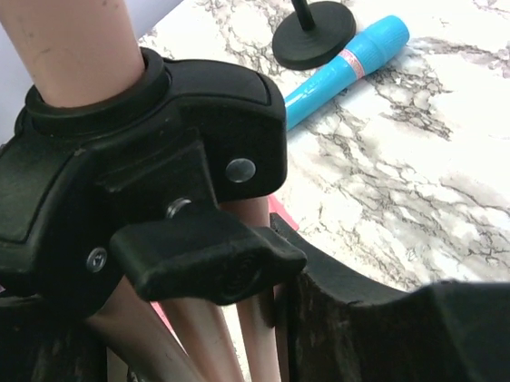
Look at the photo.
In a mirror-image copy of this photo, is the light-blue tube-shaped stick at column 376, row 45 to the left or right of the black clamp at column 102, row 192?
left
If this photo is mirrored horizontally, which side of the light-blue tube-shaped stick at column 376, row 45 will the black clamp at column 102, row 192 be on, right or left?
right
Suppose a lens blur is added that grows stronger with distance from the camera. Which of the light-blue tube-shaped stick at column 376, row 45 or the black clamp at column 102, row 192 would be more blurred?
the light-blue tube-shaped stick
